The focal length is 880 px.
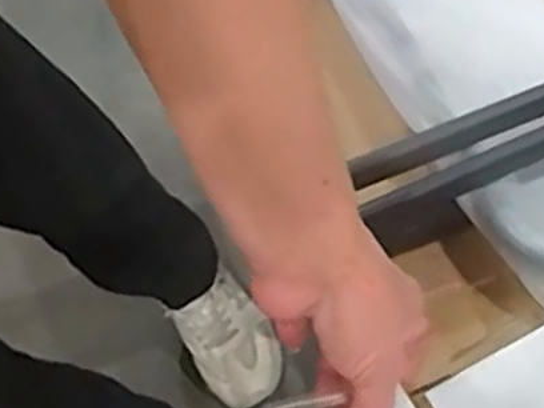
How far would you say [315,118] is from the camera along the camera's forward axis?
0.349m

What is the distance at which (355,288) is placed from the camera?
36.5 cm

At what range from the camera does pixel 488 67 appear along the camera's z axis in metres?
0.941

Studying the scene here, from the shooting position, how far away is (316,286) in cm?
36.5

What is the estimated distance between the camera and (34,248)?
125.3 centimetres

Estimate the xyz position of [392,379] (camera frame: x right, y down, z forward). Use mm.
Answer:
(52, 77, 382)

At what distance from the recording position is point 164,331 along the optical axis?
1.139m

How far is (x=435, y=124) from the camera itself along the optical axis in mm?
925

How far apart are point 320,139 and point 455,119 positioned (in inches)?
23.57

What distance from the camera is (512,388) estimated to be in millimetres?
410

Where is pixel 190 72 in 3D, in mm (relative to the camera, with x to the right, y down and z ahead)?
(-27, -46, 335)

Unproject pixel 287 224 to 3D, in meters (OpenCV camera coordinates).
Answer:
(0.007, 0.008, 0.354)

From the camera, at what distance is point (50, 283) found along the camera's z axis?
123.9cm
